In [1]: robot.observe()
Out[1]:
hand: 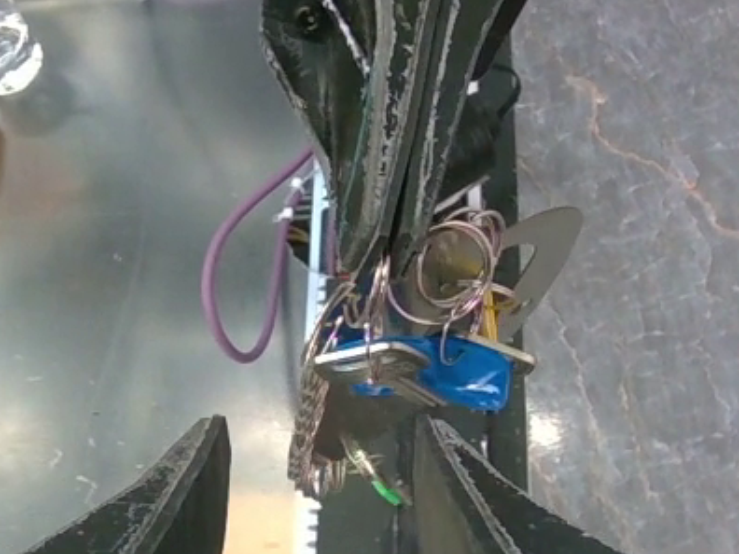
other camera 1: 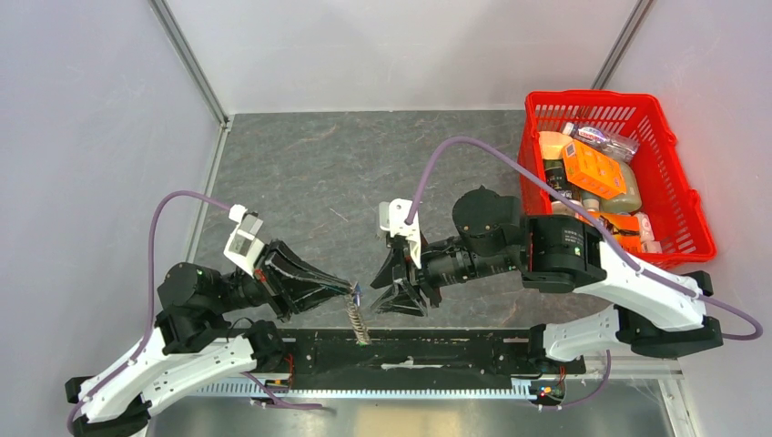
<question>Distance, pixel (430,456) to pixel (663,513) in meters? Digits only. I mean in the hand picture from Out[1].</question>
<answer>0.441</answer>
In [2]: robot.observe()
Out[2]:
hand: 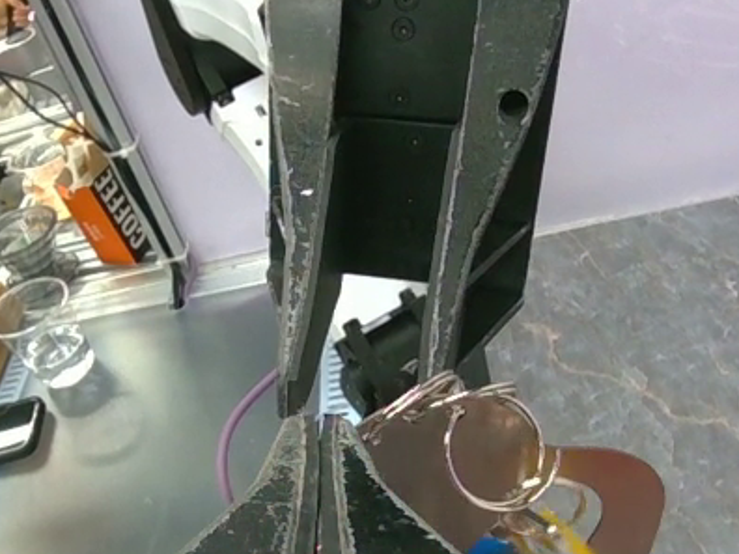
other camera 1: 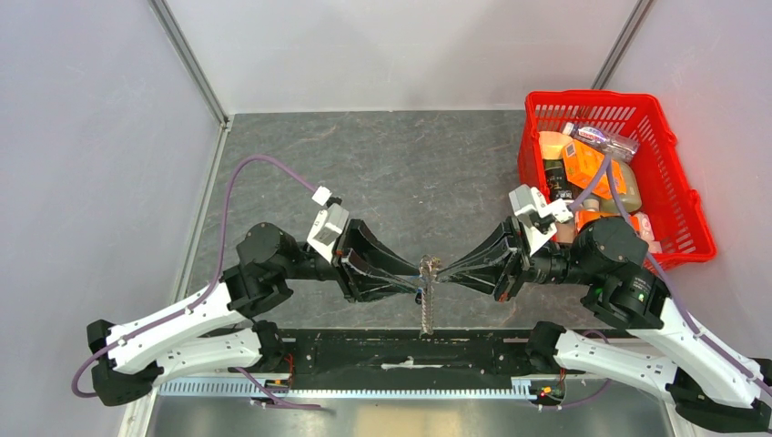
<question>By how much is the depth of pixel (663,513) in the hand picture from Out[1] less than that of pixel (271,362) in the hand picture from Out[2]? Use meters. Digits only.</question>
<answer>0.288</answer>
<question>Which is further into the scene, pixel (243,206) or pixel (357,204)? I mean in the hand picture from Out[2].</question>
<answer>pixel (243,206)</answer>
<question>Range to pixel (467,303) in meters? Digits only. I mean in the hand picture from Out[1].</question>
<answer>0.159</answer>
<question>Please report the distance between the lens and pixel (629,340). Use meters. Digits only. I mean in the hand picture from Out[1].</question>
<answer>0.554</answer>
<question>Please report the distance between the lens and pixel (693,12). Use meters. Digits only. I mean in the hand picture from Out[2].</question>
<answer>0.782</answer>
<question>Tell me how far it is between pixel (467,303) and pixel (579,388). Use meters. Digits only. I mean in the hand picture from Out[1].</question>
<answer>0.411</answer>
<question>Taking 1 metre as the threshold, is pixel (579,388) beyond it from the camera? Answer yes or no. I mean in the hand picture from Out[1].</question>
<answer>no</answer>
